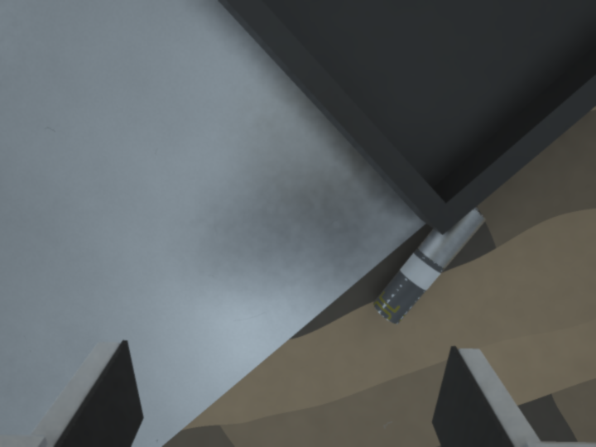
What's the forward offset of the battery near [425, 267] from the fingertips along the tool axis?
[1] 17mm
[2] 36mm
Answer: 2
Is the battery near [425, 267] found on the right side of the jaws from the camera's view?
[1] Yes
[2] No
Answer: 1
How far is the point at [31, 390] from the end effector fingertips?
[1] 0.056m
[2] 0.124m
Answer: 2
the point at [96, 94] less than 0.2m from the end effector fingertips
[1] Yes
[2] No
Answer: 1
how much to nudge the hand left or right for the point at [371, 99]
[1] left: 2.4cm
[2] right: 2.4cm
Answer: 2
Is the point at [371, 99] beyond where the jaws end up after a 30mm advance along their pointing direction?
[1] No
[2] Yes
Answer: 2
